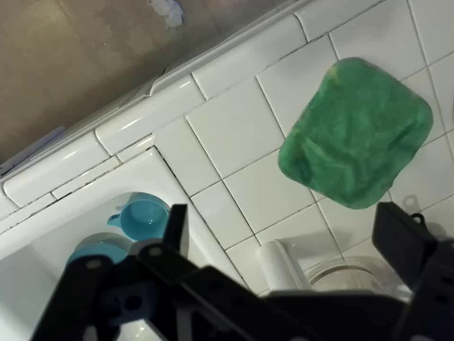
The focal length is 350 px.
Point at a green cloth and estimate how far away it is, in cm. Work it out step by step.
Pixel: (358, 135)
Edge pixels: (322, 193), (393, 77)
Apparent span = sqrt((393 - 322)**2 + (193 - 77)**2) = 136 px
True span ~ 19.3 cm
Depth = focal length * true span / apparent span = 350 * 19.3 / 136 = 49.7 cm
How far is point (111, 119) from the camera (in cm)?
48.3
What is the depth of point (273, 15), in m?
0.476
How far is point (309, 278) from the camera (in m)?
0.592
